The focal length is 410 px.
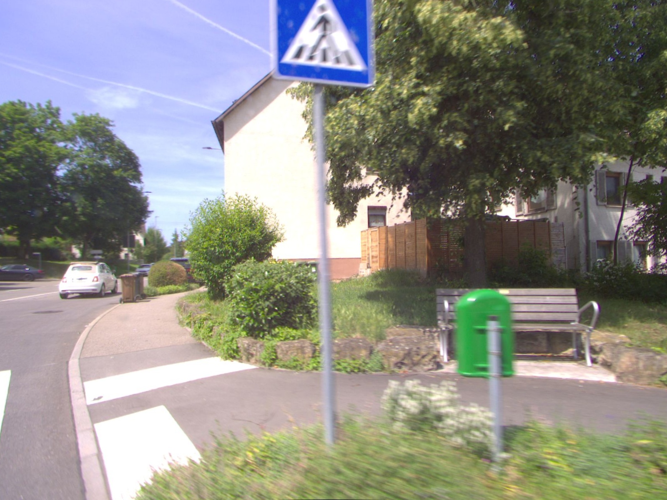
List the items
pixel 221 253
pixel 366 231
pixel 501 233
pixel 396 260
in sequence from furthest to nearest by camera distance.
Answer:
1. pixel 366 231
2. pixel 396 260
3. pixel 501 233
4. pixel 221 253

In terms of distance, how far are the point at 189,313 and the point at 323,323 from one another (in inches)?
158

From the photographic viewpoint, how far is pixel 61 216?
4137 centimetres

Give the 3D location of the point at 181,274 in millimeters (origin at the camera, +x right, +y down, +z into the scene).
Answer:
(-6546, 1008, 17480)

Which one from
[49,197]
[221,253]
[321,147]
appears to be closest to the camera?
[321,147]

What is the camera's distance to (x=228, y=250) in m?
10.1

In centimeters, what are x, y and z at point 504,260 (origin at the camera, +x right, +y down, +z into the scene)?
(587, 36, 1415)

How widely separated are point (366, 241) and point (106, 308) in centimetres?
1086

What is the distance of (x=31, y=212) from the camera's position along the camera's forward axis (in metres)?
44.5

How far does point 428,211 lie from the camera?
6.69 meters

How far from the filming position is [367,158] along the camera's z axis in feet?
19.0

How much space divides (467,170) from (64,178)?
45758 millimetres

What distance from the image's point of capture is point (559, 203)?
17129 mm

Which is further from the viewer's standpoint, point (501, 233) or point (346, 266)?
point (346, 266)

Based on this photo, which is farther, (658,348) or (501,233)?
(501,233)

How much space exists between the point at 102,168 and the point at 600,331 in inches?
1865

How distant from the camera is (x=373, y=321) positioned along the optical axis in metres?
5.73

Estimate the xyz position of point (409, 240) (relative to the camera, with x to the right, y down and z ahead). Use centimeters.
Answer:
(273, -33, 1482)

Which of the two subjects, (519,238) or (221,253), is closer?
(221,253)

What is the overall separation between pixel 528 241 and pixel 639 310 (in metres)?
5.70

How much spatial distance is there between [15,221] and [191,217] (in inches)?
1595

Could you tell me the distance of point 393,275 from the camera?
14.3 m

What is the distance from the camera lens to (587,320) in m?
7.22
